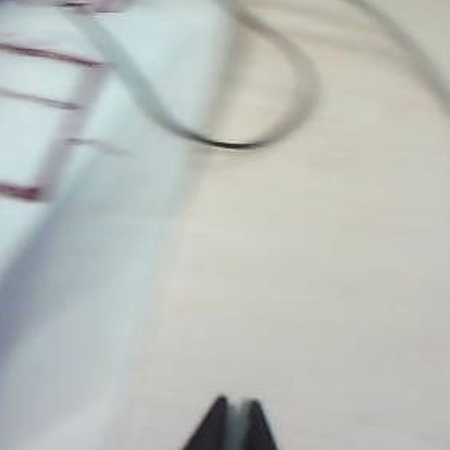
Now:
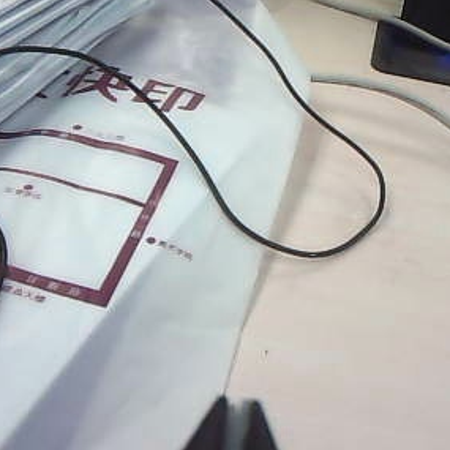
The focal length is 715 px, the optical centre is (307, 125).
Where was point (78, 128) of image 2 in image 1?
[4, 37]
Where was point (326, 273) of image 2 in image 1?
[251, 163]
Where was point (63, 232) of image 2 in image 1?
[0, 138]
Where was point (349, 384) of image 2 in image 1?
[272, 256]
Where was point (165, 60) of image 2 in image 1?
out of view
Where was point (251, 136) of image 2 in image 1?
[179, 35]
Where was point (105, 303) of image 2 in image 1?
[44, 201]
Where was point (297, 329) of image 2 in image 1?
[226, 212]
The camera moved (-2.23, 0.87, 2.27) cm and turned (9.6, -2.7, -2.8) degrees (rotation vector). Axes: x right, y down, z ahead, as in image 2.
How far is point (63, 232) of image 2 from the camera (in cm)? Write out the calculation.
In image 1: (0, 138)
Lens distortion: small
Without the rotation = (0, 138) rotated by (-9.6, 2.7, 2.8) degrees = (32, 244)
Disparity in x = 32 - 63 = -31 px
Pixels from centre = 32 - 307 = -275 px
Depth = (focal length · move right - pixels from centre · move ahead) / disparity = (715 · (-2.23) - (-275) · 2.27) / (-31) = (-1594.45 - (-624.25)) / (-31) = -970.2 / (-31) = 31.3 cm
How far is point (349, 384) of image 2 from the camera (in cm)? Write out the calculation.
In image 1: (272, 256)
Lens distortion: small
Without the rotation = (272, 256) rotated by (-9.6, 2.7, 2.8) degrees = (295, 384)
Disparity in x = 295 - 349 = -54 px
Pixels from centre = 295 - 307 = -12 px
Depth = (focal length · move right - pixels from centre · move ahead) / disparity = (715 · (-2.23) - (-12) · 2.27) / (-54) = (-1594.45 - (-27.24)) / (-54) = -1567.21 / (-54) = 29.0 cm
